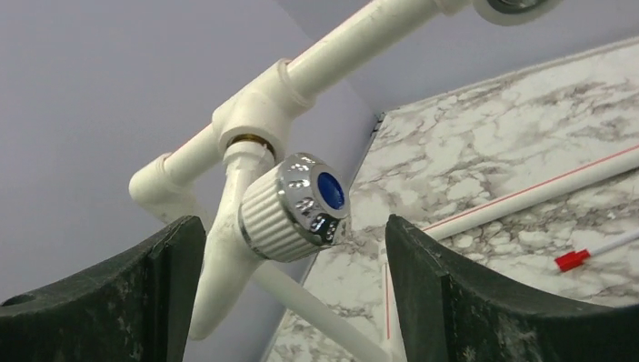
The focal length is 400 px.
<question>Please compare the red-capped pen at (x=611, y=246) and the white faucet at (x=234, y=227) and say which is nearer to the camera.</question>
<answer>I'd say the white faucet.</answer>
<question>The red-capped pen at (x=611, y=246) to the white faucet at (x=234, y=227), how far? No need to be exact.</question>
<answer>Around 44 centimetres, point to point.</answer>
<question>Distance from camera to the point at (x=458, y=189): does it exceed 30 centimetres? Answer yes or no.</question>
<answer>Yes</answer>
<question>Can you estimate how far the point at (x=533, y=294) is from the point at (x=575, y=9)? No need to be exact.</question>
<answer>Looks like 68 centimetres.</answer>
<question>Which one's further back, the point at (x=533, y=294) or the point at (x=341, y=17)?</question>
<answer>The point at (x=341, y=17), by depth.</answer>
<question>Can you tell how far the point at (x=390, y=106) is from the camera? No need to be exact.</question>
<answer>Roughly 94 centimetres from the viewpoint.</answer>
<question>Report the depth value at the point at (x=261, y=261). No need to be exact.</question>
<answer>Its depth is about 16 centimetres.</answer>
